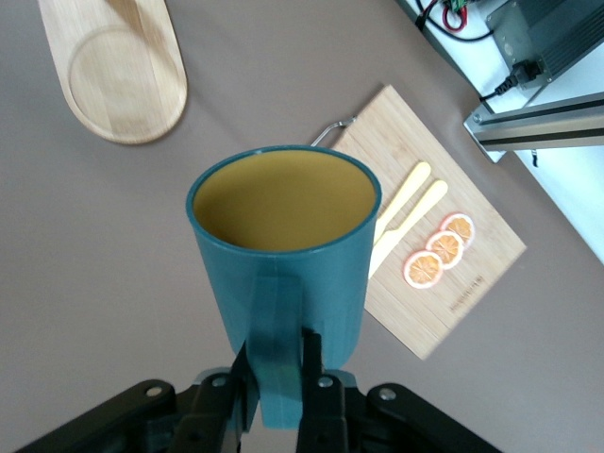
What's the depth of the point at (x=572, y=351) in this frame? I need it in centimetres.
63.5
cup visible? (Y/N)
Y.
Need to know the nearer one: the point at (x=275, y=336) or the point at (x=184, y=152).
point at (x=275, y=336)
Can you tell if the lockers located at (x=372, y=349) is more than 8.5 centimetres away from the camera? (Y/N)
Lockers not found.
